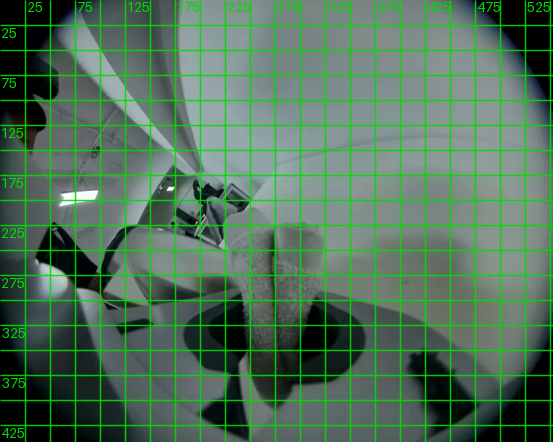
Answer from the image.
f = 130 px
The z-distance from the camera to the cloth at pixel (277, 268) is 72 mm.
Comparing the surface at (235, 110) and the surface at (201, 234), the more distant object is the surface at (201, 234).
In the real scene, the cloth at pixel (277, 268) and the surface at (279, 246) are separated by 13 mm, point to point.
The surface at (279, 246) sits 76 mm from the camera.
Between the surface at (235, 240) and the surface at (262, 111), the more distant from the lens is the surface at (262, 111).
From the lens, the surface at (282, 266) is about 72 mm away.
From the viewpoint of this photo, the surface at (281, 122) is 311 mm away.
